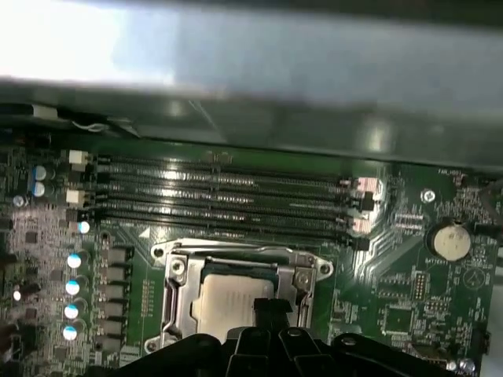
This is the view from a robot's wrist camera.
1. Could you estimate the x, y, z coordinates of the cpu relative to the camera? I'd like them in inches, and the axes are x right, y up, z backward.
(-0.6, -2.4, -6.8)
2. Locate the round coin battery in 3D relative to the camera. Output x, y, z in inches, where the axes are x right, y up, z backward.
(4.3, -1.1, -6.7)
